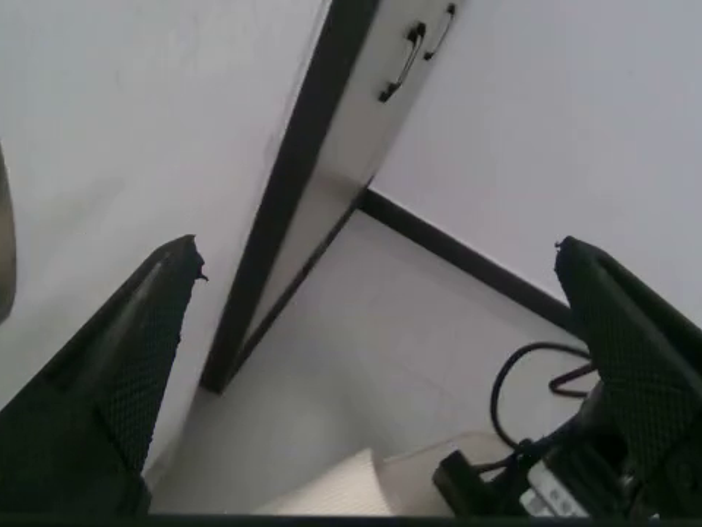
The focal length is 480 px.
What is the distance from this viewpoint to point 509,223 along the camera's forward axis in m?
1.281

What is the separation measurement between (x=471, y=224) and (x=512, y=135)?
0.865 ft

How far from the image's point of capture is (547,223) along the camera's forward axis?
49.31 inches

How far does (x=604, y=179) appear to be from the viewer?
3.728 feet

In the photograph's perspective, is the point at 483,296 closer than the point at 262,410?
No

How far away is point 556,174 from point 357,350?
2.153 ft

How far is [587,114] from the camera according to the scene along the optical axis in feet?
3.571

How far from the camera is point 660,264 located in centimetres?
117.6

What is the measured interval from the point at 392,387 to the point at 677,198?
0.771 meters

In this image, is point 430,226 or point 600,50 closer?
point 600,50

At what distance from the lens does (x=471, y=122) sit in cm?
115.8

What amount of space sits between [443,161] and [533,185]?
0.237 meters

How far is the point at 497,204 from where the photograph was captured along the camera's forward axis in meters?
1.263

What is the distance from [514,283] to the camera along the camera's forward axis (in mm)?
1334

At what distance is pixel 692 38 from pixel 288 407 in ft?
3.281

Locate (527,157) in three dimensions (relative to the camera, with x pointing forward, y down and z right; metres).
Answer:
(1.181, -0.261, 0.434)

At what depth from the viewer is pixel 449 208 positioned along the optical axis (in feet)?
4.246

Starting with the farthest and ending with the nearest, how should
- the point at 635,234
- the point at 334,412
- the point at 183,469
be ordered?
the point at 635,234, the point at 334,412, the point at 183,469

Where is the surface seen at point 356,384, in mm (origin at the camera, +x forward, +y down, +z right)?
(967, 246, 10)

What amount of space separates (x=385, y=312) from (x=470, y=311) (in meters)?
0.276

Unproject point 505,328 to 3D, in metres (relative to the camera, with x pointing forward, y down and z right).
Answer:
(1.294, 0.177, 0.418)

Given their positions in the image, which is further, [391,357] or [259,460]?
[391,357]

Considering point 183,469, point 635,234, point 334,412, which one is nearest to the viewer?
point 183,469
